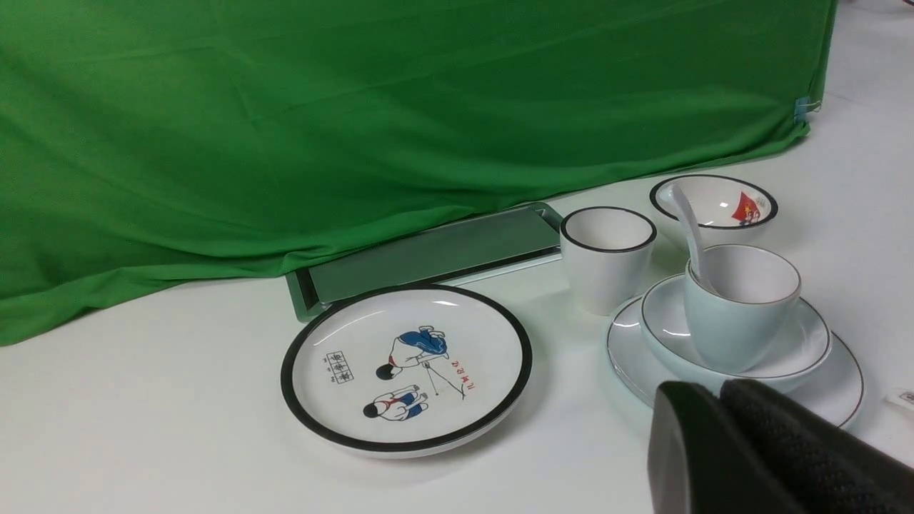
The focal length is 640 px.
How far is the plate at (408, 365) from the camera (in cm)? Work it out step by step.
True size: about 18.6 cm
Edge pixels: (280, 376), (530, 368)
Size in pixels = sqrt((530 - 280)^2 + (376 - 368)^2) = 250 px
Distance = focal length * true size / size in pixels = 640 * 18.6 / 250 = 47.6 cm
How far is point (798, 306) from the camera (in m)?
0.49
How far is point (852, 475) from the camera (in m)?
0.08
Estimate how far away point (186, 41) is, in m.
0.55
